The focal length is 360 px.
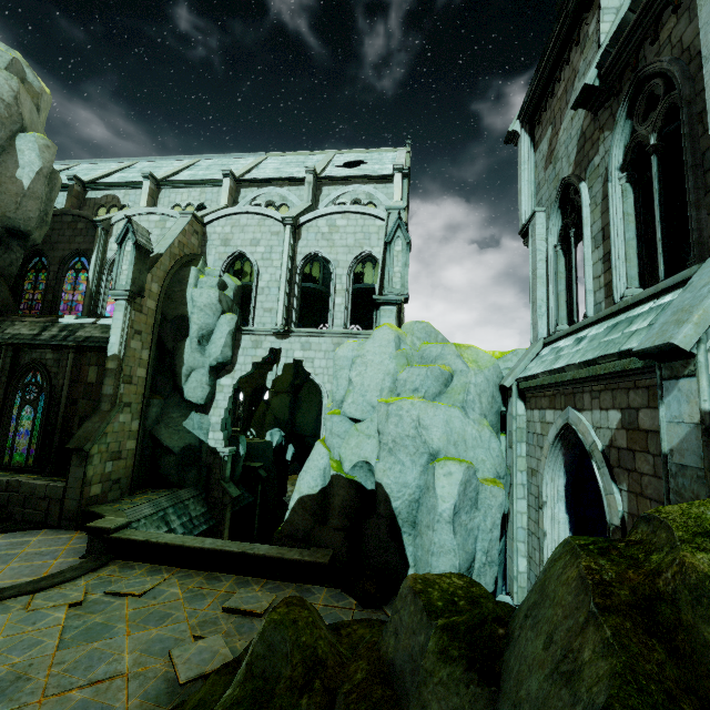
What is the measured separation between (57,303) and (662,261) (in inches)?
1112

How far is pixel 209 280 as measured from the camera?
63.9 ft

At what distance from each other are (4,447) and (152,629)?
14.2 metres

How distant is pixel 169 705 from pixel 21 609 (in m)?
5.38

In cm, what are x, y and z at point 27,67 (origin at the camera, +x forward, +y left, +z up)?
(2050, 1893, 1662)

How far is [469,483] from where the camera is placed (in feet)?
30.7

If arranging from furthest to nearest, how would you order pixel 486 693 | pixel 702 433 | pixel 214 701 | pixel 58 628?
pixel 58 628 > pixel 214 701 > pixel 702 433 > pixel 486 693

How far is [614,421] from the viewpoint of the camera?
6.13 meters

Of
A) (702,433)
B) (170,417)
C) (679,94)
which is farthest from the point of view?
(170,417)

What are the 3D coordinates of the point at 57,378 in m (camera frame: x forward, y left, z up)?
(16.30, 13.67, -1.09)

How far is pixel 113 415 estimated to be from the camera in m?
15.1

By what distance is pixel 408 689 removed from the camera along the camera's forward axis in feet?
12.2

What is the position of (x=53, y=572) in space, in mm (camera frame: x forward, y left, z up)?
(10102, 8571, -6203)

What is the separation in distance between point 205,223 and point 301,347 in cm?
974

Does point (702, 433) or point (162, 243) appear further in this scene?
point (162, 243)

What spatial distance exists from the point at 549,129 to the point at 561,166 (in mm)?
2053

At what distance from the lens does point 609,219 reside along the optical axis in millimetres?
7551

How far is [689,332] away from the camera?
13.1 ft

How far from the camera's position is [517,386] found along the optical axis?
10.6 meters

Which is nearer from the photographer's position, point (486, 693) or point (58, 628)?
point (486, 693)

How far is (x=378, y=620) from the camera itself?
19.8 ft

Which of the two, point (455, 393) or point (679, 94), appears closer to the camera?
point (679, 94)

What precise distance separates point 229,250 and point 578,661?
21.9 meters
